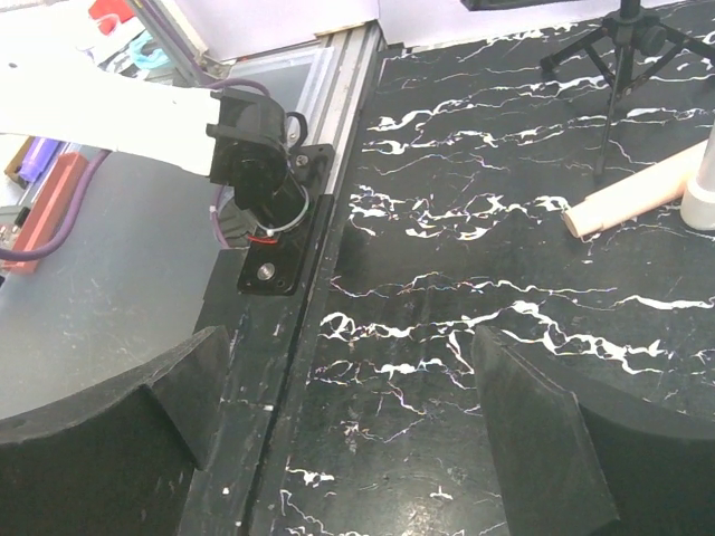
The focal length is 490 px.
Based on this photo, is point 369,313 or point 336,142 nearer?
point 369,313

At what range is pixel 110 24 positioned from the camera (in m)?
0.93

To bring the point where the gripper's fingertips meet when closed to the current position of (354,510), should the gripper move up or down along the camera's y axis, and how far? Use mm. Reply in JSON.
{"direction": "down", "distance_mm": 165}

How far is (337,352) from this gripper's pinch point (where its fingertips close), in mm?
297

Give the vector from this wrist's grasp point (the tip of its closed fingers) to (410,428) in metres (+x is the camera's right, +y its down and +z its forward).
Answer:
(0.044, 0.107, 0.234)

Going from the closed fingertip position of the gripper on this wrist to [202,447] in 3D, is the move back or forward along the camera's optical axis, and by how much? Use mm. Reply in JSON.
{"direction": "back", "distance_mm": 27}

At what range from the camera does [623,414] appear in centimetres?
7.6

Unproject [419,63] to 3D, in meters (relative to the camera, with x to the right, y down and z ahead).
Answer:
(0.077, -0.255, 0.603)

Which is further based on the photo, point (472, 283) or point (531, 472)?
point (472, 283)

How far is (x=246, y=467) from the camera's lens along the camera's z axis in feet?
1.37

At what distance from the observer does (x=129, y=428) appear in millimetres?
83

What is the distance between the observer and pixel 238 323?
498mm

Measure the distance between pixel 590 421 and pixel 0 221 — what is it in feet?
2.95

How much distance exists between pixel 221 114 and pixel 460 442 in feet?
1.10

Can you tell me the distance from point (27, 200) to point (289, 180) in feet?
1.78

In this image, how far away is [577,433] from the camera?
8.0cm

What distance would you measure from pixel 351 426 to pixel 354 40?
1.725 feet

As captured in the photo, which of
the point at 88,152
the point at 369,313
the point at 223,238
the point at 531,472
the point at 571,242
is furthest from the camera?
the point at 88,152

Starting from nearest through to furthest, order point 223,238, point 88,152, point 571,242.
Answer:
point 571,242 < point 223,238 < point 88,152

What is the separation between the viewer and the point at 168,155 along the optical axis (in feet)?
1.39

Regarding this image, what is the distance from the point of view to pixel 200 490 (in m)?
0.42

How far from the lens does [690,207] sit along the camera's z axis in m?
0.36

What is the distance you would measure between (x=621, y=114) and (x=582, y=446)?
47.1 centimetres

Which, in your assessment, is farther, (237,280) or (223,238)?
(223,238)

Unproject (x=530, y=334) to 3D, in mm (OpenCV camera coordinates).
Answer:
(138, 53, 387)

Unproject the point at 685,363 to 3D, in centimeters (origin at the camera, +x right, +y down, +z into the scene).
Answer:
(23.0, 6.7, 33.7)

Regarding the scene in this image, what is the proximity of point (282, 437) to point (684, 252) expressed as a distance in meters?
0.36
